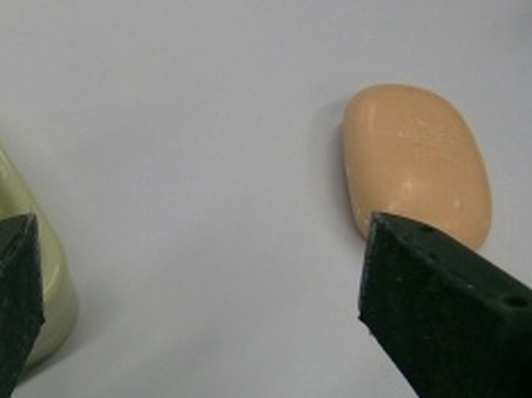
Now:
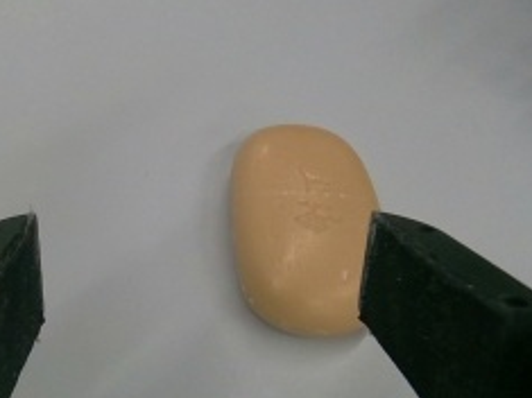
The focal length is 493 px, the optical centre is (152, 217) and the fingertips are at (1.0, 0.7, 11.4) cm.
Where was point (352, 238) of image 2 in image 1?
[461, 175]
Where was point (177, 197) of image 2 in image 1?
[290, 139]
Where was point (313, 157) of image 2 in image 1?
[423, 109]
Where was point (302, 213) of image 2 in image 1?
[416, 151]
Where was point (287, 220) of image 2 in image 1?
[403, 155]
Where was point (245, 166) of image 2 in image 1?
[359, 113]
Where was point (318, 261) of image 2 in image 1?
[432, 190]
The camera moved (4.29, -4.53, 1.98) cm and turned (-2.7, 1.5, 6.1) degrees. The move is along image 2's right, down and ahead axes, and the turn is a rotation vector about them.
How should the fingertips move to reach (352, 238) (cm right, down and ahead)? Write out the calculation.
Match in image 1: (461, 175)
Lens distortion: small
With the camera's turn undone = (461, 175) rotated by (2.7, -1.5, -6.1) degrees = (438, 121)
Parallax in y = 121 - 238 = -117 px
Pixels from centre = 121 - 217 = -96 px
Depth = (focal length * move down - pixels from centre * move ahead) / parallax = (493 * (-4.53) - (-96) * 1.98) / (-117) = (-2233.29 - (-190.08)) / (-117) = -2043.21 / (-117) = 17.5 cm
Right of the camera = (x - centre x) * depth / focal length = (352 - 152) * 17.5 / 493 = 7.1 cm
Down from the camera = (y - centre y) * depth / focal length = (238 - 217) * 17.5 / 493 = 0.7 cm
Offset = (right, down, depth) - fingertips = (7.1, 0.7, 17.5) - (1.0, 0.7, 11.4) = (6.1, 0.0, 6.1) cm
Is that point where the fingertips would close? no
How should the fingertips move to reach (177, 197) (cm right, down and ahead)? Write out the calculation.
Match in image 1: (290, 139)
Lens distortion: small
With the camera's turn undone = (290, 139) rotated by (2.7, -1.5, -6.1) degrees = (267, 102)
Parallax in y = 102 - 197 = -95 px
Pixels from centre = 102 - 217 = -115 px
Depth = (focal length * move down - pixels from centre * move ahead) / parallax = (493 * (-4.53) - (-115) * 1.98) / (-95) = (-2233.29 - (-227.7)) / (-95) = -2005.59 / (-95) = 21.1 cm
Right of the camera = (x - centre x) * depth / focal length = (177 - 152) * 21.1 / 493 = 1.1 cm
Down from the camera = (y - centre y) * depth / focal length = (197 - 217) * 21.1 / 493 = -0.9 cm
Offset = (right, down, depth) - fingertips = (1.1, -0.9, 21.1) - (1.0, 0.7, 11.4) = (0.1, -1.6, 9.7) cm
Is that point where the fingertips would close? no
